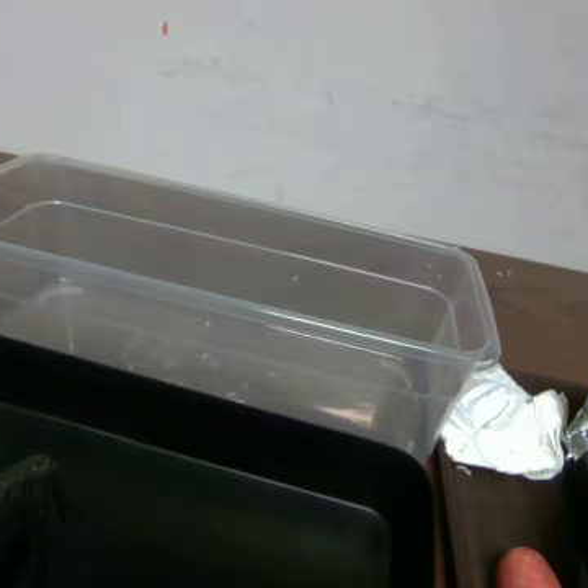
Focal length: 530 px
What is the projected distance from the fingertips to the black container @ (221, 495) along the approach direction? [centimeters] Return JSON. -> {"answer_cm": 13.1}
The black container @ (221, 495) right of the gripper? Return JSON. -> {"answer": false}
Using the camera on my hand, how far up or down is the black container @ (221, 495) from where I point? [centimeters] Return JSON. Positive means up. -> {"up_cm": -14.4}
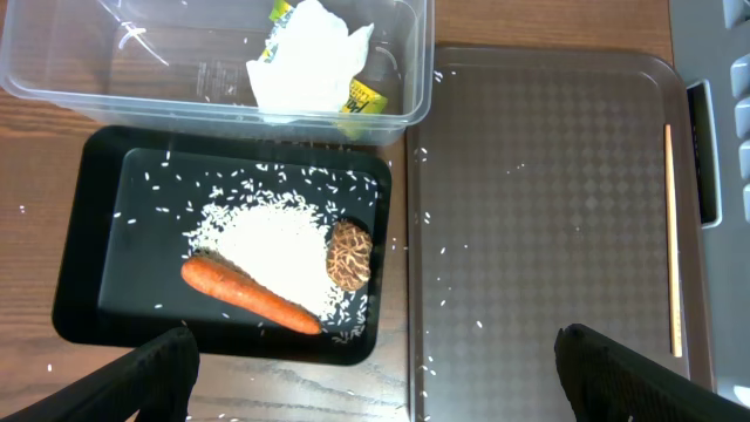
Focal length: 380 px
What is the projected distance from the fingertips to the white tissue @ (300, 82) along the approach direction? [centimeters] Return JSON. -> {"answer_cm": 28.7}
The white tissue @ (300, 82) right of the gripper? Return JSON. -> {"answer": false}
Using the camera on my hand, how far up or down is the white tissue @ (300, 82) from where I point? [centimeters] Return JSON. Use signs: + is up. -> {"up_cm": 2.5}
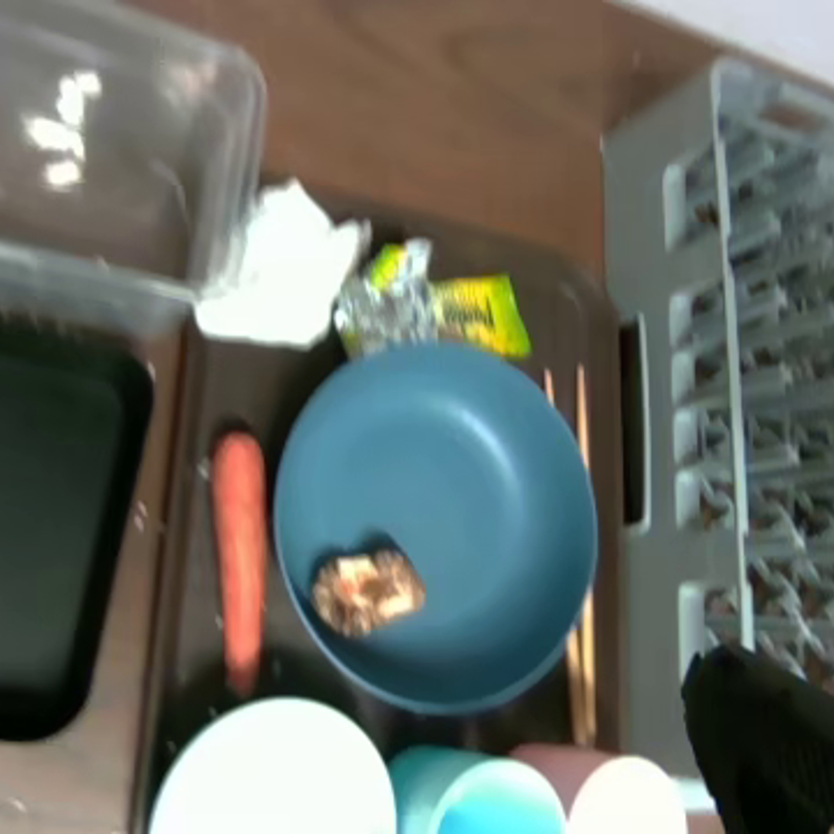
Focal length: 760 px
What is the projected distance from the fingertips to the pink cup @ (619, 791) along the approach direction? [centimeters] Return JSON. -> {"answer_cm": 18.7}
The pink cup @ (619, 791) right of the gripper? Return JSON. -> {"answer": true}
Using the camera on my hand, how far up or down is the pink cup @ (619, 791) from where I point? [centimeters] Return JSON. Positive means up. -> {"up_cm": -26.5}
